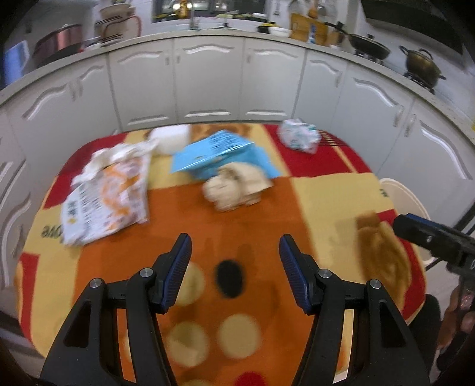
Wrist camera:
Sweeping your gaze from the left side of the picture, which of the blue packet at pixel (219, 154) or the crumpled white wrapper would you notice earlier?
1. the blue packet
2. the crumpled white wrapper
1.
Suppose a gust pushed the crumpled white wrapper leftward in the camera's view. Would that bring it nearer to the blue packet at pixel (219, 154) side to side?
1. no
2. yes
2.
